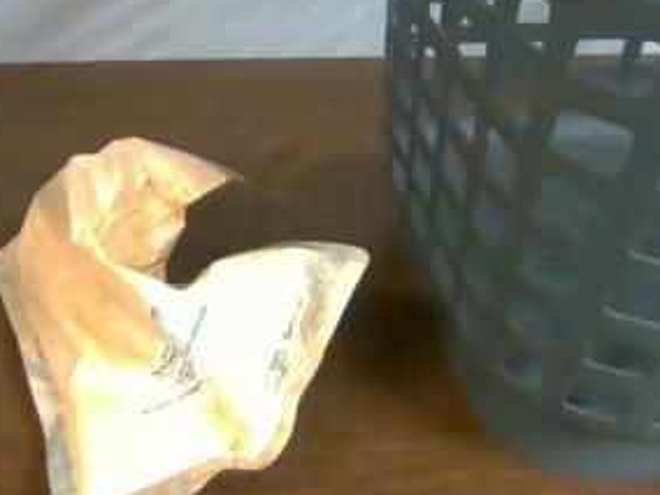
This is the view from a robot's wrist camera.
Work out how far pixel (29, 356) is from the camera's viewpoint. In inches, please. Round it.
Somewhere near 12 in.
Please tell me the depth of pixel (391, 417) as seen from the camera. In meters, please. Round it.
Its depth is about 0.32 m.
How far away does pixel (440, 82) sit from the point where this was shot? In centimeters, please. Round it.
The depth is 30 cm.
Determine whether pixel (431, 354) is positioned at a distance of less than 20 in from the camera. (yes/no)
Yes
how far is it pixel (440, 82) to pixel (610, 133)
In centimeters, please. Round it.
Around 9 cm.
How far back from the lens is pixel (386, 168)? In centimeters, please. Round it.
Somewhere near 48 cm.
